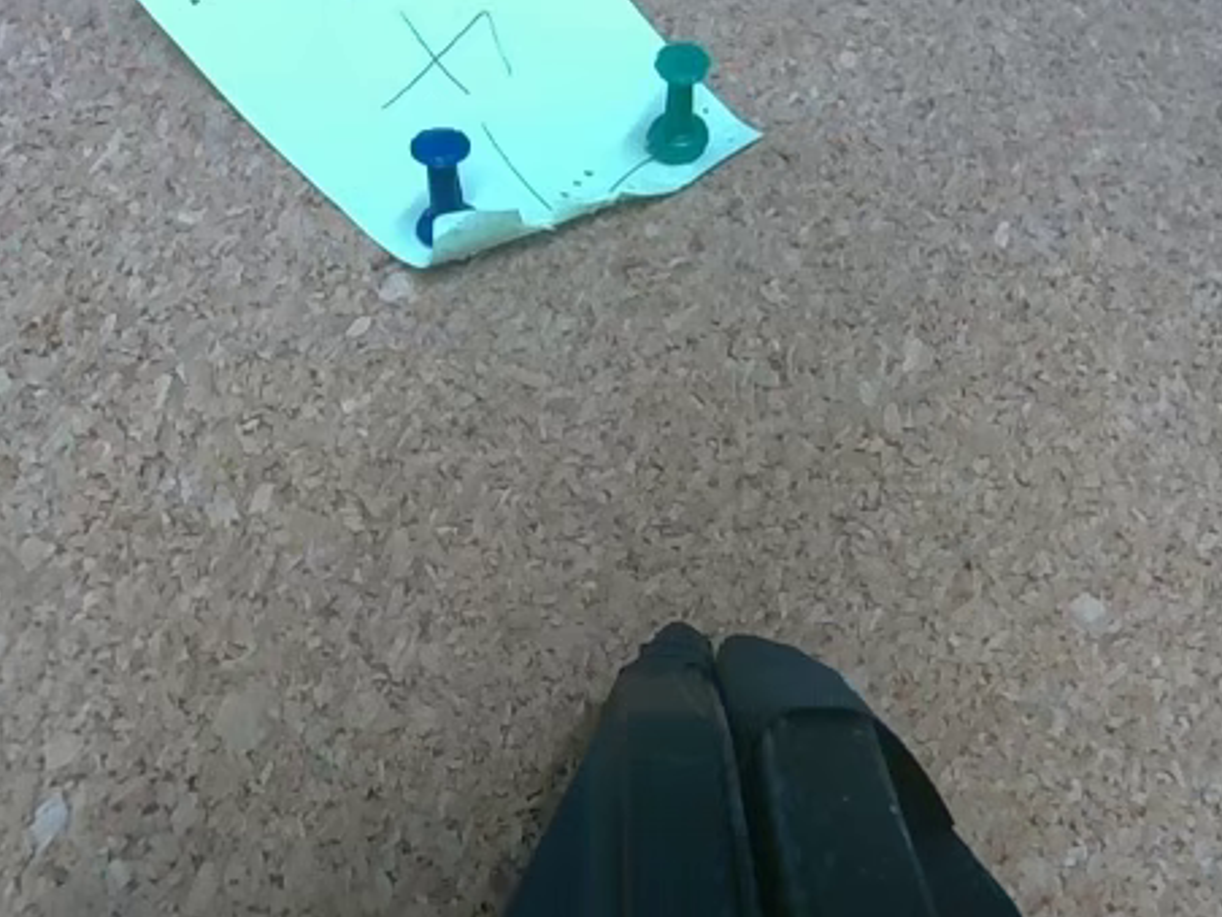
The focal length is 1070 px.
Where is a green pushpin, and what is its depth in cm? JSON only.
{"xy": [677, 136], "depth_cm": 13.6}
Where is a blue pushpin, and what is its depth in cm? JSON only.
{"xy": [439, 150], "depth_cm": 11.8}
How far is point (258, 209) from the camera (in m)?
0.128
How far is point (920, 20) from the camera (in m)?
0.156
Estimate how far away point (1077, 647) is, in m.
0.112
